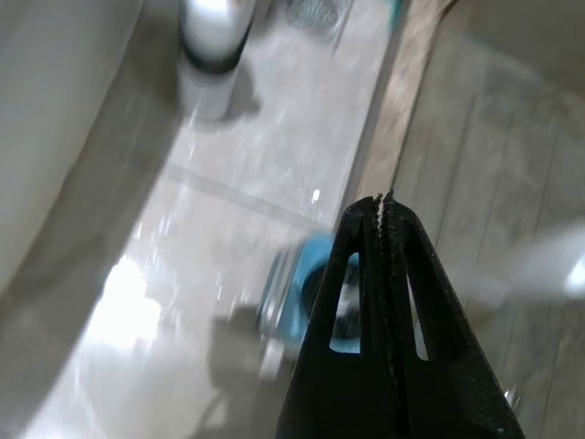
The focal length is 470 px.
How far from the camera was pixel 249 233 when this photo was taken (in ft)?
1.858

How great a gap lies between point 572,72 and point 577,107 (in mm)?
71

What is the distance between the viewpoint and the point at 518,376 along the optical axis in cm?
61.1

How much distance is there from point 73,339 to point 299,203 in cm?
29.1

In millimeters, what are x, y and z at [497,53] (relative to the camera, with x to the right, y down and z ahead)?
(281, -228, 636)

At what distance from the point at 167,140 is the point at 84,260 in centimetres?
16.2

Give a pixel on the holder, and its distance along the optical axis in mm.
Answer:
[300,281], 406 mm

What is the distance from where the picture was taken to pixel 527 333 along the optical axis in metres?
0.621

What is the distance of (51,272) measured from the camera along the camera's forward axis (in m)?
0.522

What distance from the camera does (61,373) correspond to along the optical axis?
0.509m

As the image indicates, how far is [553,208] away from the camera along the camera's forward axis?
0.646 meters

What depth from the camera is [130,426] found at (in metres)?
0.511

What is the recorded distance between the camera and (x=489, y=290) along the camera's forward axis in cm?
60.8

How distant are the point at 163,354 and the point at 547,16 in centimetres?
59.8

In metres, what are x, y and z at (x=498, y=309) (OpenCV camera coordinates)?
(0.276, 0.121, 0.613)
